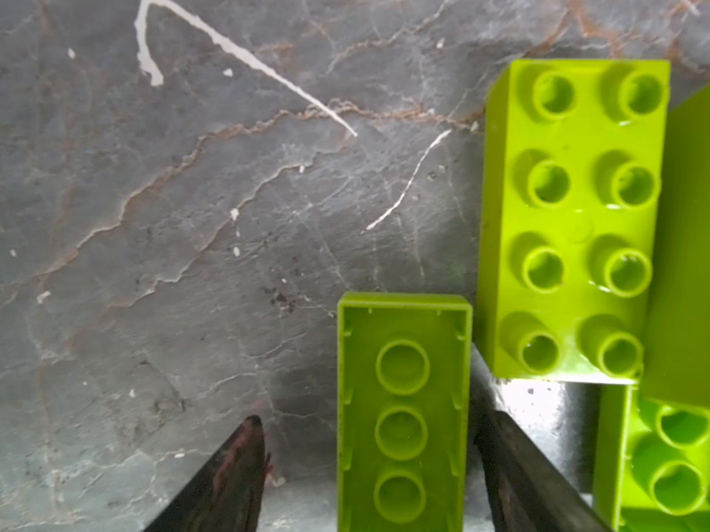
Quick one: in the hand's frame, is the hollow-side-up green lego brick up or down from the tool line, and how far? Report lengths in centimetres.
up: 1.1 centimeters
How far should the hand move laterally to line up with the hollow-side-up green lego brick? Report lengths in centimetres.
right: 0.7 centimeters
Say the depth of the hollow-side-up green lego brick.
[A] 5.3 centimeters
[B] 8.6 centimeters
[B] 8.6 centimeters
